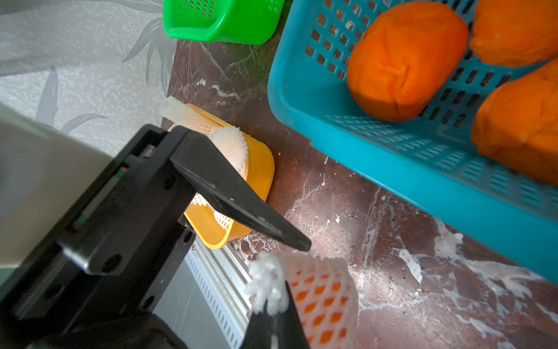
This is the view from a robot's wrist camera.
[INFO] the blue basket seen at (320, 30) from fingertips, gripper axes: 3.6 cm right / 11.3 cm up / 11.9 cm forward.
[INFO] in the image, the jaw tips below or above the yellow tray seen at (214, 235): Below.
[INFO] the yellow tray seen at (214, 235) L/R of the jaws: Left.
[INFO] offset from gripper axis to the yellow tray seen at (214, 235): 9.0 cm left / 11.9 cm down.
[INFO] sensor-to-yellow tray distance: 29.4 cm.
